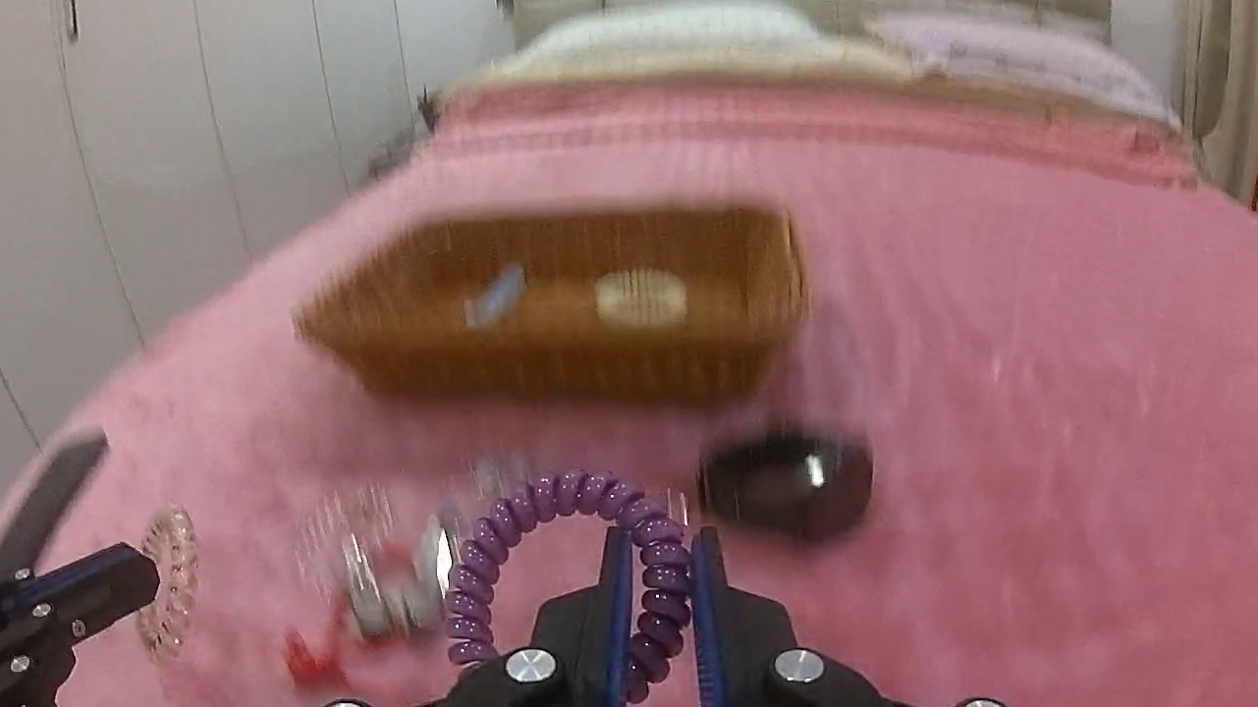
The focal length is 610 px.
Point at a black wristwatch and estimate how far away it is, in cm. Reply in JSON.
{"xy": [789, 483], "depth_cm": 22.5}
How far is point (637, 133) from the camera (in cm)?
95.2
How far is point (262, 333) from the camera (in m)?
0.44
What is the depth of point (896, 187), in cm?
63.8
